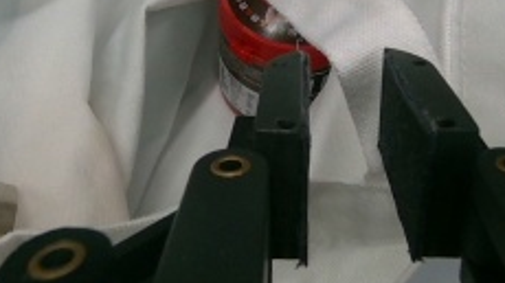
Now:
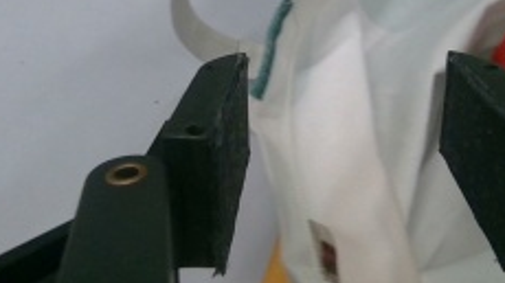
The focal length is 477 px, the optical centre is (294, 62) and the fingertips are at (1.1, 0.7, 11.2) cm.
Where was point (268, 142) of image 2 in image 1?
out of view
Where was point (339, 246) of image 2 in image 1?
[25, 203]
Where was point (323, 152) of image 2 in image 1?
[27, 108]
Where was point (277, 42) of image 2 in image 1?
out of view
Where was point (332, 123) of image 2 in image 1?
[44, 78]
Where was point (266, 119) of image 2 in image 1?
out of view
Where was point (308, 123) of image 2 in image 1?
[7, 78]
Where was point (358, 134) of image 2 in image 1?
[71, 85]
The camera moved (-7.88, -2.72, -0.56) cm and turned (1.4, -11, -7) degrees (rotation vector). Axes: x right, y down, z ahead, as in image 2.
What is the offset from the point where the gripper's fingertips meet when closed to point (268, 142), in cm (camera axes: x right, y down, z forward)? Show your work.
Match in image 1: out of view, so can't triangulate
Depth ≈ 16.9 cm
Right of the camera = (x - centre x) · depth / focal length = (268 - 294) · 16.9 / 477 = -0.9 cm
Down from the camera = (y - centre y) · depth / focal length = (142 - 62) · 16.9 / 477 = 2.8 cm
Offset = (right, down, depth) - fingertips = (-0.9, 2.8, 16.9) - (1.1, 0.7, 11.2) = (-2.0, 2.1, 5.7) cm
Would closing now pinch that exact spot? no
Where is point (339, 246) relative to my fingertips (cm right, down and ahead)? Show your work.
Match in image 1: (25, 203)
Lens distortion: small
Corrected for the turn = (25, 203) rotated by (-1.4, 11, 7) degrees = (120, 177)
Shift in x = 120 - 339 = -219 px
Pixels from centre = 120 - 294 = -174 px
Depth = (focal length · move right - pixels from centre · move ahead) / shift = (477 · (-7.88) - (-174) · (-0.56)) / (-219) = (-3758.76 - 97.44) / (-219) = -3856.2 / (-219) = 17.6 cm
Right of the camera = (x - centre x) · depth / focal length = (339 - 294) · 17.6 / 477 = 1.7 cm
Down from the camera = (y - centre y) · depth / focal length = (246 - 62) · 17.6 / 477 = 6.8 cm
Offset = (right, down, depth) - fingertips = (1.7, 6.8, 17.6) - (1.1, 0.7, 11.2) = (0.6, 6.1, 6.4) cm
Would closing now pinch that exact spot? no
